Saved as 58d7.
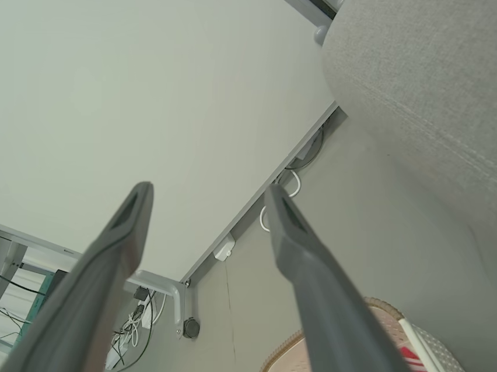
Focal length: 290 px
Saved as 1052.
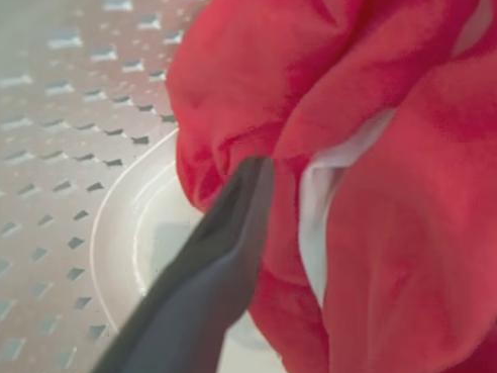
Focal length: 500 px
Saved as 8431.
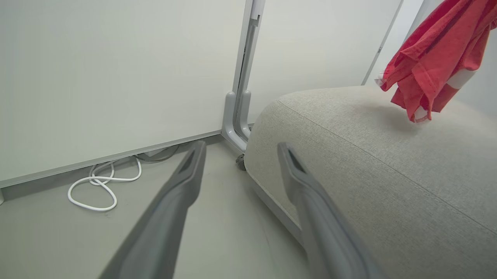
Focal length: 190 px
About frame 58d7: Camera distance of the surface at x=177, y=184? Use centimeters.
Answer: 83.0 centimetres.
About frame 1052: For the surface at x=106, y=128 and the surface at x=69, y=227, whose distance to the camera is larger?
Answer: The surface at x=69, y=227.
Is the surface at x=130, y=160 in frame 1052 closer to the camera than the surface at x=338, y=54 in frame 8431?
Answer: Yes.
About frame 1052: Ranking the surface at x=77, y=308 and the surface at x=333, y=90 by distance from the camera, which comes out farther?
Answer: The surface at x=77, y=308.
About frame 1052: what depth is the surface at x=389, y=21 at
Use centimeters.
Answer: 7.7 centimetres.
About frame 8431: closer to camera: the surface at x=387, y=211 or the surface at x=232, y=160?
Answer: The surface at x=387, y=211.
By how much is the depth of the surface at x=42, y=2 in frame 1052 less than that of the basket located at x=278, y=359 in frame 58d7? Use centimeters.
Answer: 38.9 centimetres.
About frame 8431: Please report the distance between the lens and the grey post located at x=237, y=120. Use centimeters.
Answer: 79.1 centimetres.
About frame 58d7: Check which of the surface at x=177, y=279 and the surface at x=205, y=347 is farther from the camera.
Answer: The surface at x=177, y=279.
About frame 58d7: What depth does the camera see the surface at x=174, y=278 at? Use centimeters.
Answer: 106.8 centimetres.
